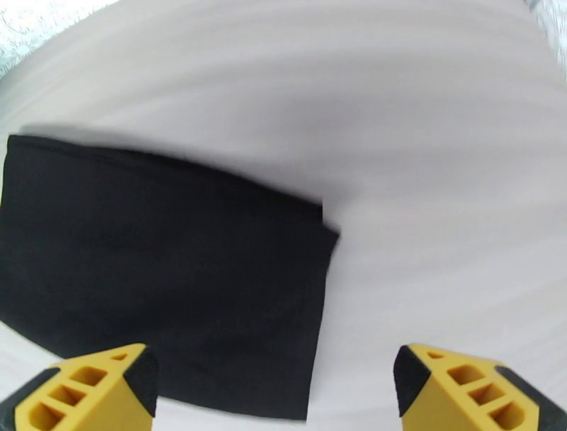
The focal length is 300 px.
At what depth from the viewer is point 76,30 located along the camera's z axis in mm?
259

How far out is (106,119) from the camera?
23.6 cm

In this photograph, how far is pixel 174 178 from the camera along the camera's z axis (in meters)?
0.220

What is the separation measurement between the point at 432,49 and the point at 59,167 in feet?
1.251

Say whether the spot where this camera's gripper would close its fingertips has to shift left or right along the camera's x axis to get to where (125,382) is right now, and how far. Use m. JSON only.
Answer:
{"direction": "left", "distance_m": 0.047}

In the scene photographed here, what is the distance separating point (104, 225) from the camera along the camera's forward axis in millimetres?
225

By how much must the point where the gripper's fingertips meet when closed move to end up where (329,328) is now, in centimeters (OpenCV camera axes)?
(3.4, 2.9, 11.2)

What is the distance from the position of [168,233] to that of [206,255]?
3.6cm

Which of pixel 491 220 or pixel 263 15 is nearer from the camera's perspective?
pixel 491 220

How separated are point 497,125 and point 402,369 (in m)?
0.231

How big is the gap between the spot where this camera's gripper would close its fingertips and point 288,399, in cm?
14.3

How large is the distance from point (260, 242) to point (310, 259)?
0.120 ft

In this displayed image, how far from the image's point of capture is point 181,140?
0.224 metres

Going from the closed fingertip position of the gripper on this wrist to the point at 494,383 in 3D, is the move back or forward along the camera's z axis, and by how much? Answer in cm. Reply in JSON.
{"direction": "back", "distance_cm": 3.6}

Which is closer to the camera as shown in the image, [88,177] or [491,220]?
[491,220]

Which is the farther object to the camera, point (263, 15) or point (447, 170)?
point (263, 15)

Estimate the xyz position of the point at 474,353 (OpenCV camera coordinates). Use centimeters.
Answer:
(16.3, 11.2, 18.7)

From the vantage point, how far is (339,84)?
21.4cm

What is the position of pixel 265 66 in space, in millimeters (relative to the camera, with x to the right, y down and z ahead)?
(-12, -125, 221)

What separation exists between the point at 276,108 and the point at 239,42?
0.078m

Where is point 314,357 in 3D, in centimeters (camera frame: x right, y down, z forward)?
(2.5, 10.1, 20.1)

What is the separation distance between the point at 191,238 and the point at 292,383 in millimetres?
134

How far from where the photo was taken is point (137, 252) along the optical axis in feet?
0.721

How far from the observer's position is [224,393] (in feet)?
0.672

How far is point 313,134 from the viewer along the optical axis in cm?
21.3
